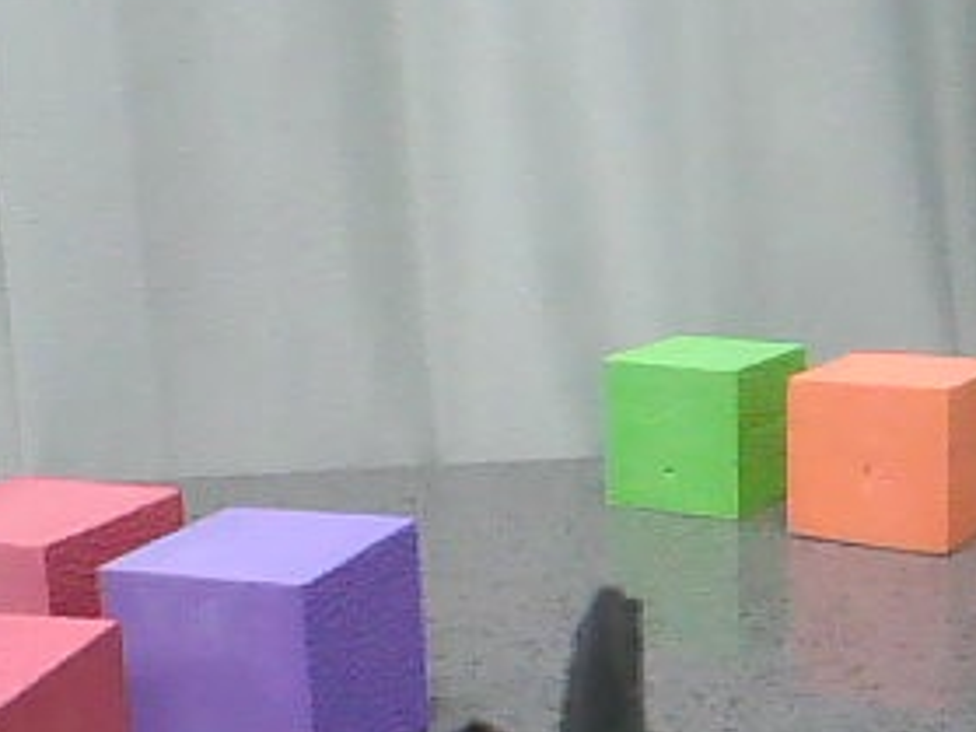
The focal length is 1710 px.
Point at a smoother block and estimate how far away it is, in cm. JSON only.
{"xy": [697, 401], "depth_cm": 66.2}
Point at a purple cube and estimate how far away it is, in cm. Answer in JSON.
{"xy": [278, 663], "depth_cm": 41.5}
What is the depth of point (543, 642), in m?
0.54
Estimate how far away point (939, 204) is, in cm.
77.0
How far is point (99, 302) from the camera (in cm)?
75.8
